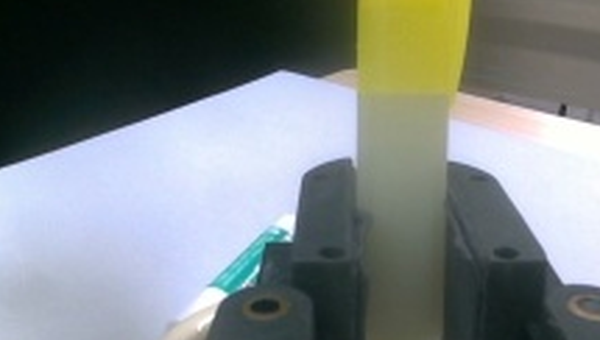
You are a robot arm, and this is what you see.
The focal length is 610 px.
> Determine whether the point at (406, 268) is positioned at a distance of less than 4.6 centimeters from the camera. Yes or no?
No.
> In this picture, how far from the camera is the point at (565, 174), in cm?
I'd say 39.1 centimeters.
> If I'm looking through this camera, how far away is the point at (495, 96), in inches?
Maybe 66.4 inches.
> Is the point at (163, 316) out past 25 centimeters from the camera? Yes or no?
Yes.
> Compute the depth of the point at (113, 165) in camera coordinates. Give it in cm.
That's 48.9 centimeters.
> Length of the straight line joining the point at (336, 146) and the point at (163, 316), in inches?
It's about 8.3 inches.
